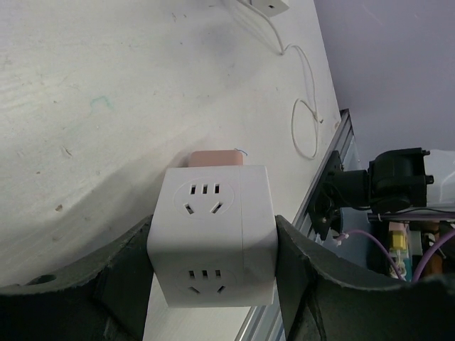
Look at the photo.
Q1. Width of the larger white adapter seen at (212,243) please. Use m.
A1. 0.057m.

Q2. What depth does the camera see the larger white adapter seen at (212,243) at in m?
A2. 0.120m.

